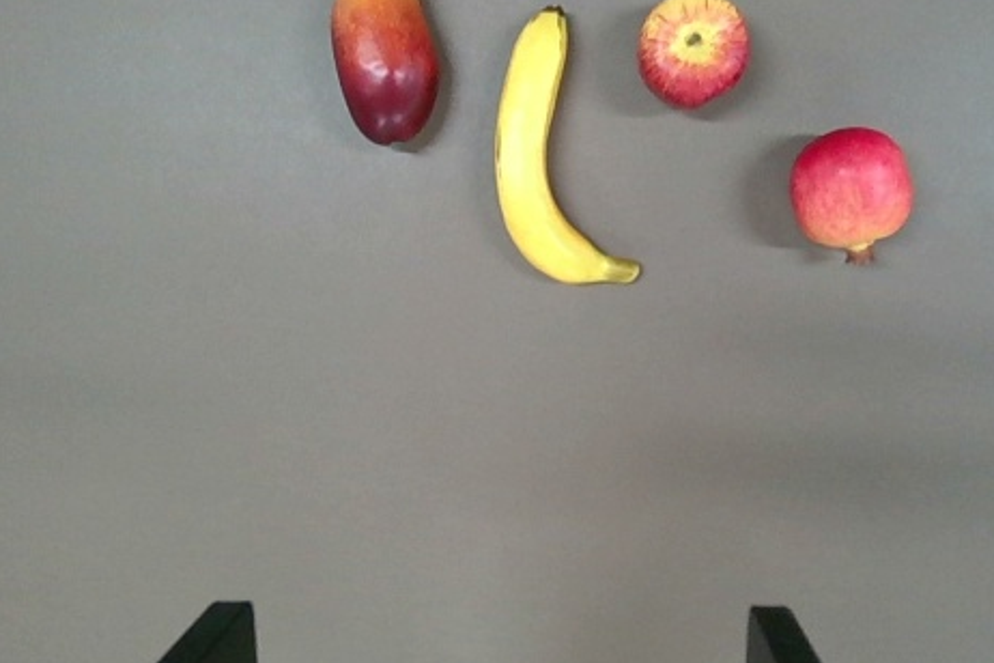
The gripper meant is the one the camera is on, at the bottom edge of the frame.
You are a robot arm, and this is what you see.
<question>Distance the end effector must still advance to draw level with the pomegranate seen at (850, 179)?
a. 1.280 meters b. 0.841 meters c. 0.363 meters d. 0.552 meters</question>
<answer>c</answer>
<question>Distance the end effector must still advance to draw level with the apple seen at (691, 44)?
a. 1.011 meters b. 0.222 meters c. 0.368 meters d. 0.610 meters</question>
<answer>c</answer>
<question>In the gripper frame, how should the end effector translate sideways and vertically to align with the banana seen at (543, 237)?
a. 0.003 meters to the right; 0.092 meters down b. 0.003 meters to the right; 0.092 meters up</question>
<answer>b</answer>
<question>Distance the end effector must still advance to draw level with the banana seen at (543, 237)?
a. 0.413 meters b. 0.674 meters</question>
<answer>a</answer>
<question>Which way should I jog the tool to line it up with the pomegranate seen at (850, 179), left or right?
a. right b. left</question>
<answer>a</answer>
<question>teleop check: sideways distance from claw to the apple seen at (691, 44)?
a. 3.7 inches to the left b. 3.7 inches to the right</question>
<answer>b</answer>
